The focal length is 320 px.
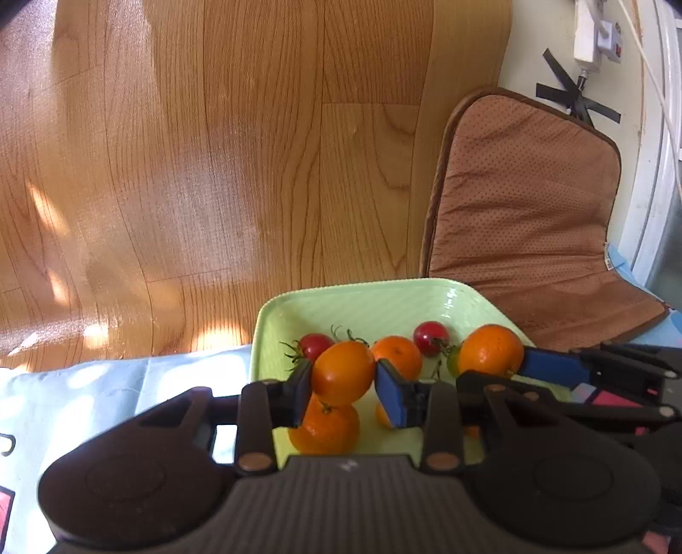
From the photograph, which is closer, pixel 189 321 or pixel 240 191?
pixel 240 191

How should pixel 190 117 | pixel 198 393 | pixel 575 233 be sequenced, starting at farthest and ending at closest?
pixel 575 233
pixel 190 117
pixel 198 393

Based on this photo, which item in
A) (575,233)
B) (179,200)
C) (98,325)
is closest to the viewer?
(179,200)

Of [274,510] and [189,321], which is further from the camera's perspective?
[189,321]

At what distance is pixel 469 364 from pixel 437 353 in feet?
0.261

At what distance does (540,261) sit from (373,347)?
0.290 m

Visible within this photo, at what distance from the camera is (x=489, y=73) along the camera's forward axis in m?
0.228

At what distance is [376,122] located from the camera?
0.240 metres

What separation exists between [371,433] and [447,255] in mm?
207

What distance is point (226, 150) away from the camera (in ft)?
0.718

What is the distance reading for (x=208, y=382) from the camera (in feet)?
0.728

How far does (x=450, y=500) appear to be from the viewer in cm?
4.5

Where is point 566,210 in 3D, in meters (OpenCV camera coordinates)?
(0.285, -0.107, 0.335)

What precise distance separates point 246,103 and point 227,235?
0.118 metres

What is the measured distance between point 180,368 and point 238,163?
0.571ft

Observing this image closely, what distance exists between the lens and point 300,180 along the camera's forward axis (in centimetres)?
25.7

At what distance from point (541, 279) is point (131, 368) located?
0.462 m

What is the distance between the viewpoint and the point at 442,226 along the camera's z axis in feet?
1.003

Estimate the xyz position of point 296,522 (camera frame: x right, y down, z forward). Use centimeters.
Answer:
(-0.8, 3.6, 4.0)

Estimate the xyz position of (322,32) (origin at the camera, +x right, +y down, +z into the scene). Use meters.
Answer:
(-0.020, -0.194, 0.177)

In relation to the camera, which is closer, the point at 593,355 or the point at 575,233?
the point at 593,355

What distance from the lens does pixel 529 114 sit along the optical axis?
0.833 ft

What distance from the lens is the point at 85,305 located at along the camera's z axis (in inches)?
9.78
